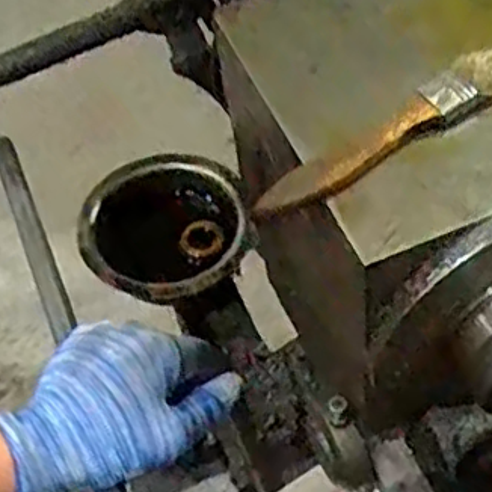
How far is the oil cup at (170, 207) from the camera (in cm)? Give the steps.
Edges: (77, 229), (253, 229)
Actual size ≈ 14.0 cm
Size in pixels = 253 − 77 = 176 px
Focal length ≈ 840 px
Depth = focal length × actual size / size in pixels = 840 × 14.0 / 176 = 66.8 cm
